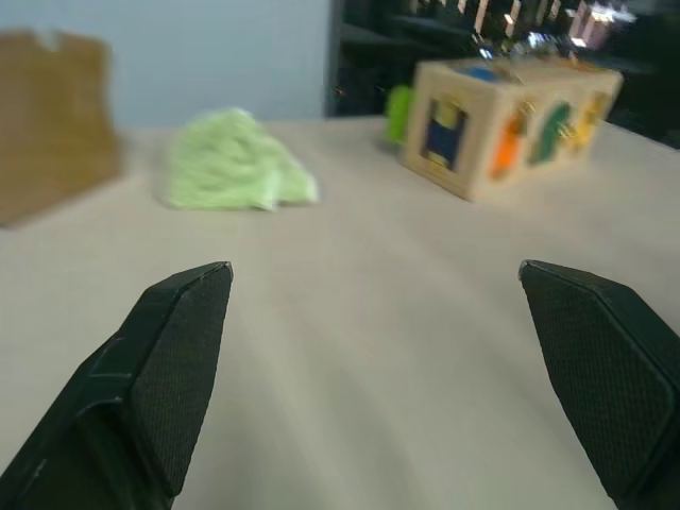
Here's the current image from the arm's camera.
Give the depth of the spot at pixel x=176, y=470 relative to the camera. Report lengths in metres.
0.069 m from the camera.
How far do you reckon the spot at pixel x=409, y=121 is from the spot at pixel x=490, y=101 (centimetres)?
Best guess: 12.0 cm.
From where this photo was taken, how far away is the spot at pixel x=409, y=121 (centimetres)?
About 52.4 cm.
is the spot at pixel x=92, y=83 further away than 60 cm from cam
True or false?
false
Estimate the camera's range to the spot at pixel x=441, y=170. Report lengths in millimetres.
It's 507 mm away.
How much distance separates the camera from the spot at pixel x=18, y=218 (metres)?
Estimated at 0.368 m.
